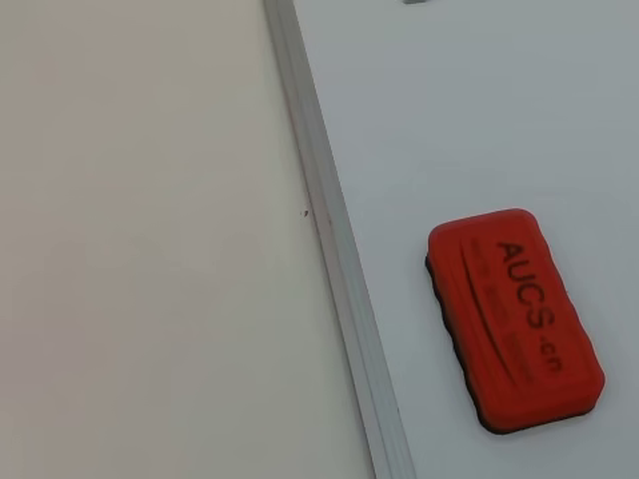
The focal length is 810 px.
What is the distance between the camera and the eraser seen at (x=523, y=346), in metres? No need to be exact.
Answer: Approximately 0.36 m.
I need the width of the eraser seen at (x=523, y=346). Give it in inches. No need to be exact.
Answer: roughly 2 in
